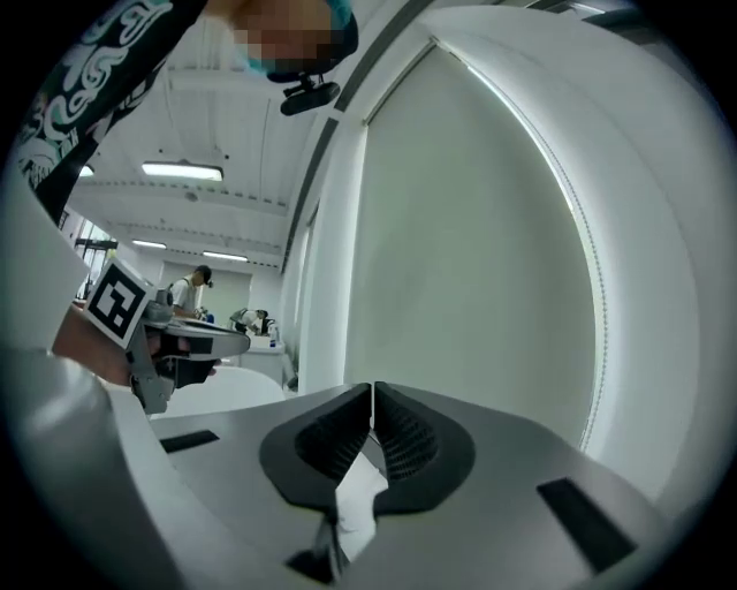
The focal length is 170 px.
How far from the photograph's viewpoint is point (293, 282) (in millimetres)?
2687

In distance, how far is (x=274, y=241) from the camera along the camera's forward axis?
4.101 m

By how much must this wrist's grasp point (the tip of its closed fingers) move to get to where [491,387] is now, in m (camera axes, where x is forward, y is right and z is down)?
(0.132, 0.215, 0.108)

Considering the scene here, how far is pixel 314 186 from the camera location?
1.947 meters

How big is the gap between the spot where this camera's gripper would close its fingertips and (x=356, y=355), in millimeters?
607

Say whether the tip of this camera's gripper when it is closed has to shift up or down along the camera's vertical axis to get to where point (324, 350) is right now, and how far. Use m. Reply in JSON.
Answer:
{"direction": "down", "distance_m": 0.209}

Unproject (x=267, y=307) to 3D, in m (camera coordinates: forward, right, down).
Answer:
(6.061, -3.864, 0.535)

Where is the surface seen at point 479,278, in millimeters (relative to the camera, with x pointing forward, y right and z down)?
(300, 212, -28)

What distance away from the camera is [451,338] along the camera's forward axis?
1.100 ft

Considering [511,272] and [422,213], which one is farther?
[422,213]

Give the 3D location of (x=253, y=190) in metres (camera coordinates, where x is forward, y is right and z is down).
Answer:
(2.278, -1.874, -1.668)

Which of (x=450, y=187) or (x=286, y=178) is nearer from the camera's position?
(x=450, y=187)

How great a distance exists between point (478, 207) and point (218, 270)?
26.611 ft

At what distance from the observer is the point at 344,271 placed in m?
0.852

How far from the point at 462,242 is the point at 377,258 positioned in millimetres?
357

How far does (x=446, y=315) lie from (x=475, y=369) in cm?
12.7

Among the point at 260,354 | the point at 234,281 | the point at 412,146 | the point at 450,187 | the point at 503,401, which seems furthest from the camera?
the point at 234,281

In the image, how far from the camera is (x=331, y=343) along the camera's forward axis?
0.768m

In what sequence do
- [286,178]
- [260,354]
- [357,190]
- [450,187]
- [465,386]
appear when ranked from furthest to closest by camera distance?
[286,178]
[260,354]
[357,190]
[450,187]
[465,386]

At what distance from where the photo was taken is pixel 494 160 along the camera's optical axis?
267mm

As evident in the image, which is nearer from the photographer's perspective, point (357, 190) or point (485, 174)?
point (485, 174)

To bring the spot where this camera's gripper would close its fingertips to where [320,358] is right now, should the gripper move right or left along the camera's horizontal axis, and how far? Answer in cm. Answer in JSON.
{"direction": "left", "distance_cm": 21.1}

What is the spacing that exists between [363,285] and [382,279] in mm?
134

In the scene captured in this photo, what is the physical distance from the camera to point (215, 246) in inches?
149.11

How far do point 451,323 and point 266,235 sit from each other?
4624mm

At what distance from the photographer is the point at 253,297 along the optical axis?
19.390 ft

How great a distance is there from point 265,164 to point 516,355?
9.526 ft
